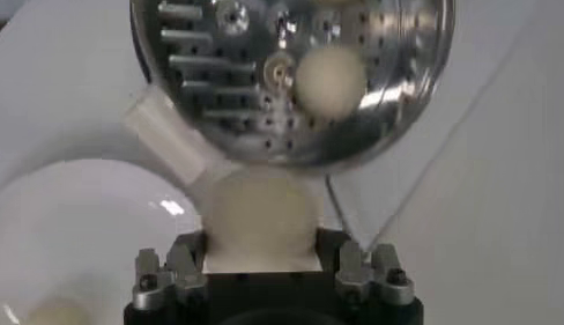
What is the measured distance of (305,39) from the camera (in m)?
0.402

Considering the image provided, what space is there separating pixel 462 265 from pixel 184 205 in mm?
516

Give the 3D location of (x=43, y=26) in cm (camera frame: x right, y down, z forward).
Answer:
(-29.3, -16.7, 43.9)

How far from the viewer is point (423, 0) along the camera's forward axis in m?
0.396

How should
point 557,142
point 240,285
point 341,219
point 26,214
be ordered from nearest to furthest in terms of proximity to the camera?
point 240,285, point 26,214, point 341,219, point 557,142

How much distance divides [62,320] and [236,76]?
15.58 inches

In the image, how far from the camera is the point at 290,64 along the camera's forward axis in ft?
1.316

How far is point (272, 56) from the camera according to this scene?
39.3 centimetres

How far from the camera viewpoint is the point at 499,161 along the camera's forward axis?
2.333 feet

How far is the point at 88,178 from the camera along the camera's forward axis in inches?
18.30

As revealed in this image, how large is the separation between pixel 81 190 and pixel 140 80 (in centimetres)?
16.1

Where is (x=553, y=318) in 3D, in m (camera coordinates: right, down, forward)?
(0.543, 0.314, 0.810)

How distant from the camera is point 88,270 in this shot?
492 mm

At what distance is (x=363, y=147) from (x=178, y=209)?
27.1 cm

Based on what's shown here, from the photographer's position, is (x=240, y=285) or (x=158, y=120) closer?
(x=240, y=285)

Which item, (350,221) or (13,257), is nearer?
(13,257)

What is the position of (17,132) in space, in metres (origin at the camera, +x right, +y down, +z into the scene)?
(-0.327, -0.037, 0.443)

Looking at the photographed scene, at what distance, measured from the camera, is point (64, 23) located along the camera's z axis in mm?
447

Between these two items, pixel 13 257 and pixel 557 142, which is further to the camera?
pixel 557 142

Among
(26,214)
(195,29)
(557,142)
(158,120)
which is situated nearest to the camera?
(158,120)

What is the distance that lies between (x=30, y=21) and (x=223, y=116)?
28.0 cm

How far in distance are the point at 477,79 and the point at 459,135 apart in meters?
0.106

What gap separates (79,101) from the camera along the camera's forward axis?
18.27 inches
